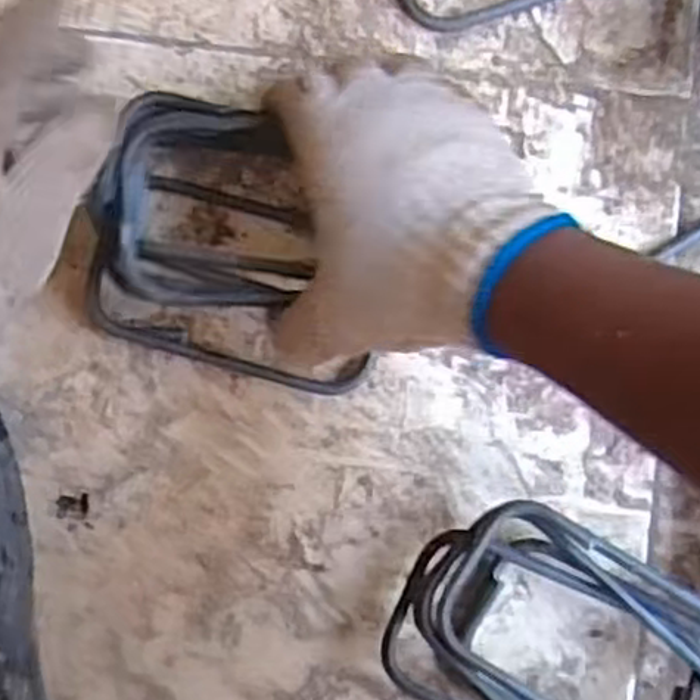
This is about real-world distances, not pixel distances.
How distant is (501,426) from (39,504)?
22.9 cm

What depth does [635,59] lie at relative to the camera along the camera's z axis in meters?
0.507

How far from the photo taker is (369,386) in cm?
50.1

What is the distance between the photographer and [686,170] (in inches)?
20.08

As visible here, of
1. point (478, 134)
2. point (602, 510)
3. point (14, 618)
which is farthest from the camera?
point (602, 510)

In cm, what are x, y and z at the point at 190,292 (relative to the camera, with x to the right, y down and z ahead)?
(-6.9, -2.5, 44.0)

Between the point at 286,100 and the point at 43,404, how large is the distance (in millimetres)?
190

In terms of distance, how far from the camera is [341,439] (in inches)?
19.75

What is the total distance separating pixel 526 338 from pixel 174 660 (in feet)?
0.840

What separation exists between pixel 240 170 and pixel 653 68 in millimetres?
213

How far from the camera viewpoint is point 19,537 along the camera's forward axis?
0.476 metres

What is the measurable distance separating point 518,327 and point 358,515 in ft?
0.568

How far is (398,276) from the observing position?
39.7 centimetres

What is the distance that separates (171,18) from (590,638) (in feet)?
1.212

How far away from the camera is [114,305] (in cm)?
49.0

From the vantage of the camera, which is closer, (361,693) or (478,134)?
(478,134)

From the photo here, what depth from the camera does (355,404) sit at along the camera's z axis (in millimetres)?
501

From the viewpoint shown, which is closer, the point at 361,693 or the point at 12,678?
the point at 12,678

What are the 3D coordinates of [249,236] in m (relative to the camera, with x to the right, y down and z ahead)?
(-0.049, -0.055, 0.494)

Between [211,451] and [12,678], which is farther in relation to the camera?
[211,451]

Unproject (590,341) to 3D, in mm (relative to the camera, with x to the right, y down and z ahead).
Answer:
(83, -3, 351)

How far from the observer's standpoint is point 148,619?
0.497 m

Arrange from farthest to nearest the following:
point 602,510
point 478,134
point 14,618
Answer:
point 602,510, point 14,618, point 478,134
